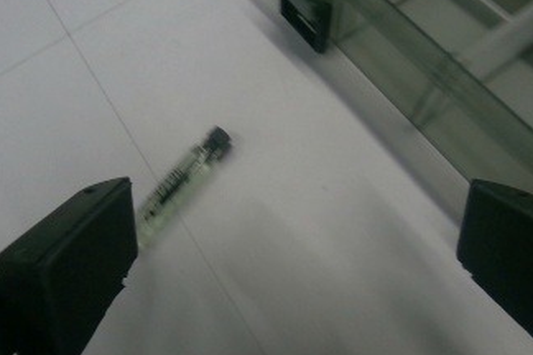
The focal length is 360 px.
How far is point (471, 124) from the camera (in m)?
0.101
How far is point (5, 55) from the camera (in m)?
0.164
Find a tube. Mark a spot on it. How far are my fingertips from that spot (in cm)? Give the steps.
Where the fingertips would meet: pixel (290, 196), depth ≈ 11.2 cm
Tube: pixel (181, 179), depth ≈ 13.0 cm
Forward = object depth - fingertip depth = 13.0 - 11.2 = 1.8 cm
Right of the fingertips ≈ -3.8 cm
Down from the fingertips ≈ -0.5 cm
Total distance = √(forward² + right² + down²) = √(1.8² + (-3.8)² + (-0.5)²) = 4.2 cm
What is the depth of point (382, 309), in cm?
11.5
